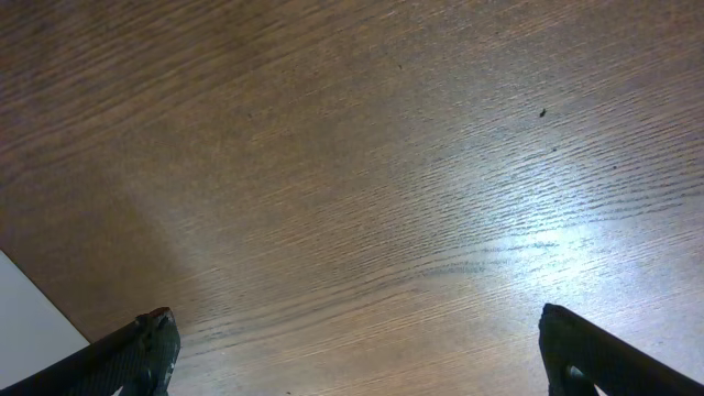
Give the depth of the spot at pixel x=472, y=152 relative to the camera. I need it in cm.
20.6 centimetres.

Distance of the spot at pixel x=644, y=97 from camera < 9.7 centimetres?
No.

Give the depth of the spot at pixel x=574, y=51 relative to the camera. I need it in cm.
18.3 centimetres.

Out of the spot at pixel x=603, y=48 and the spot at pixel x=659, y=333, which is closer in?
The spot at pixel x=603, y=48.

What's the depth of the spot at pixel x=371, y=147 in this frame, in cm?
20.4 centimetres.

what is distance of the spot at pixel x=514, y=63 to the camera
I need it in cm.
18.6 centimetres.

